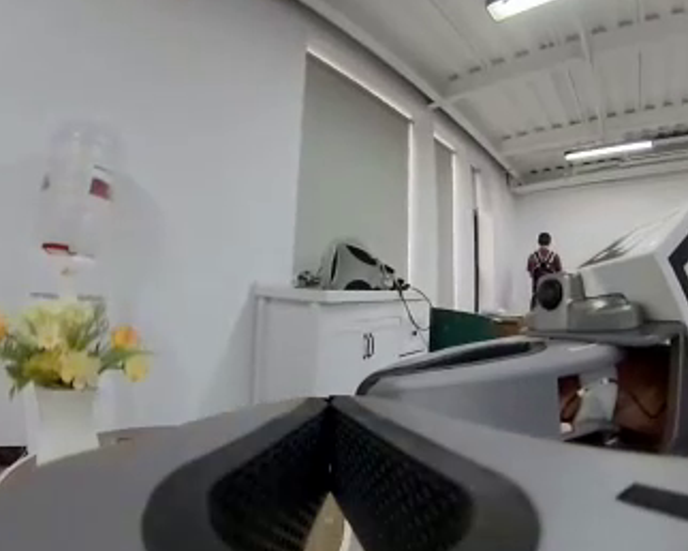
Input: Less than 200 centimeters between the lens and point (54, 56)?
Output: yes
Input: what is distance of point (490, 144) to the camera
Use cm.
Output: 381.8
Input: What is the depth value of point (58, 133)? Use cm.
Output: 81.5
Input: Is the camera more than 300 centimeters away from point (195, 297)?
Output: no
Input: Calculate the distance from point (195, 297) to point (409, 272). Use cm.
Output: 204.3
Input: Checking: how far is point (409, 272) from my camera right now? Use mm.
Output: 3012
